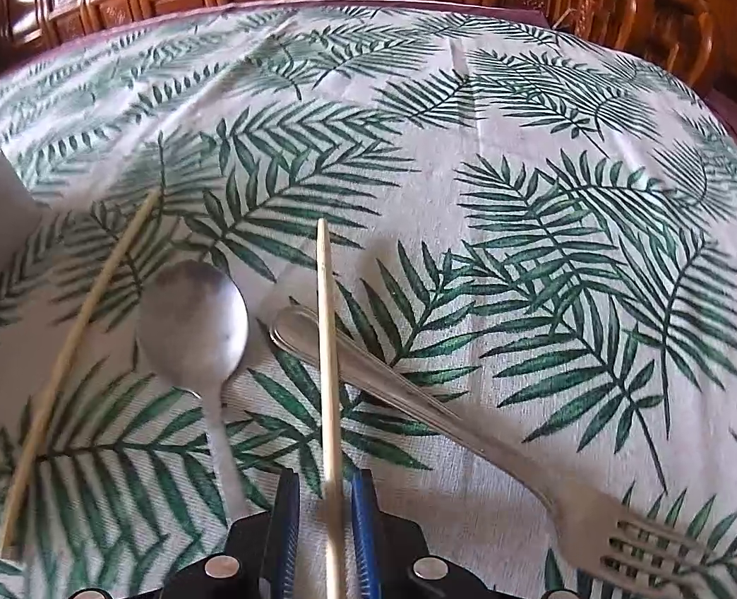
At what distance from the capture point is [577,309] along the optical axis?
166 mm

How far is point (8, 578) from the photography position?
91 millimetres

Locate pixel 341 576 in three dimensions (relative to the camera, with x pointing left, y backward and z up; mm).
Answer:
(6, -103, -76)

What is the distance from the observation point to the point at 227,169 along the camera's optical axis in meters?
0.224

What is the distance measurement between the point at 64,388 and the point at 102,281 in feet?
0.176

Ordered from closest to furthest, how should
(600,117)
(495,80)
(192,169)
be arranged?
(192,169)
(600,117)
(495,80)

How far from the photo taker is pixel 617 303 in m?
0.169

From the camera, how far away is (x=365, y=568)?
7.5 centimetres

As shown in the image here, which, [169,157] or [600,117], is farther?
[600,117]

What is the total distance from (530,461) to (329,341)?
0.257 ft

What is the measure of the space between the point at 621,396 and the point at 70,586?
0.209 m

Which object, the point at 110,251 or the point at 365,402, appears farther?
the point at 110,251

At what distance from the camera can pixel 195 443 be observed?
13.0cm

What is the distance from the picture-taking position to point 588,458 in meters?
0.128

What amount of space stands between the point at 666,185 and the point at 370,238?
0.691 ft

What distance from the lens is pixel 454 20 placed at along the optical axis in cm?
41.8

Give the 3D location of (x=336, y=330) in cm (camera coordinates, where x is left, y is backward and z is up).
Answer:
(1.2, -15.6, -1.1)

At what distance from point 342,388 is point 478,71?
29.6 centimetres

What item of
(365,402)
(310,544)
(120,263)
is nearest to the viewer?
(310,544)

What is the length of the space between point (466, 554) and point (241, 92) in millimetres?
317

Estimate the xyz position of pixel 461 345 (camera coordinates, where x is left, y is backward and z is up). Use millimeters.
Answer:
(-34, -154, -16)

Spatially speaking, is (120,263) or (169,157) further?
(169,157)

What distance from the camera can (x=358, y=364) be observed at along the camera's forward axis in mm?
148
